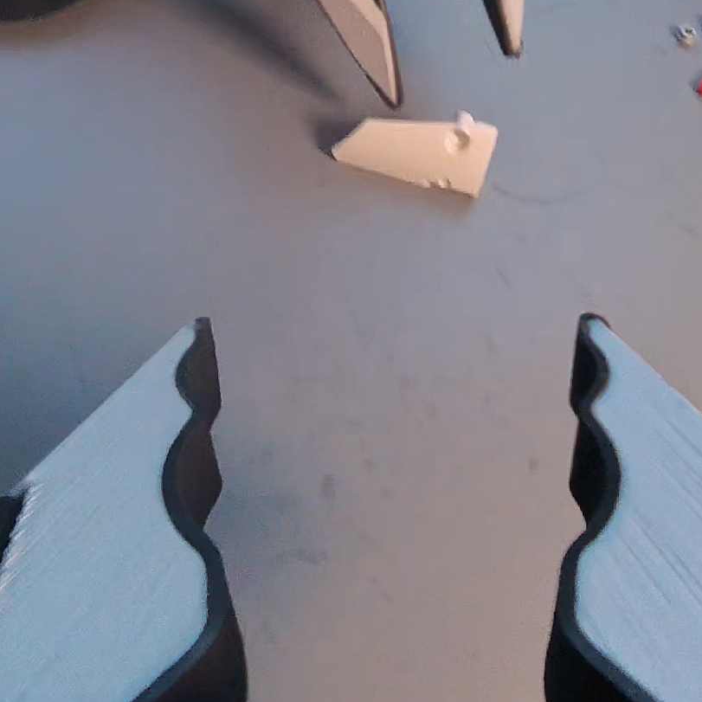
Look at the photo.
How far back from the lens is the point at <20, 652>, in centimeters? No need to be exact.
The point at <20, 652> sits about 7cm away.
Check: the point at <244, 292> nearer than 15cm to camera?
No
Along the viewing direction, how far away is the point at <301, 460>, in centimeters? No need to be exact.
It's 21cm away.
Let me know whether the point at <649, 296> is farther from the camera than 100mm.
Yes
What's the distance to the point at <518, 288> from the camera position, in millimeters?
It's roughly 243mm from the lens.
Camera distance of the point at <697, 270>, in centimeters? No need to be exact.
It's 25cm away.
